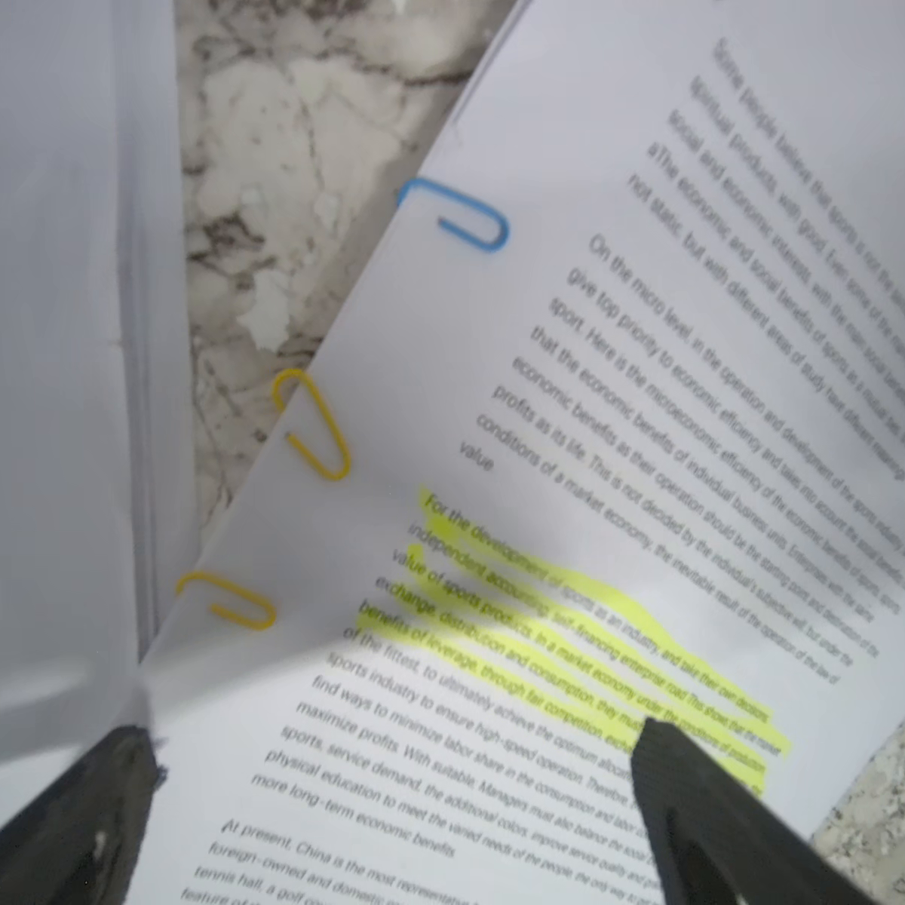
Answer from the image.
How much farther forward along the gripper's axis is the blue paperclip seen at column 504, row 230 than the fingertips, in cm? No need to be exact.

4 centimetres.

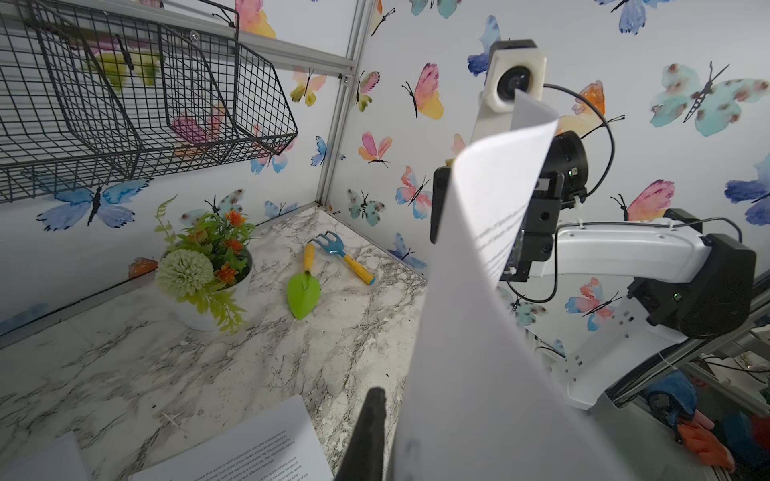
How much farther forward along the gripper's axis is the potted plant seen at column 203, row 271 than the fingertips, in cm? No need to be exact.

26 centimetres.

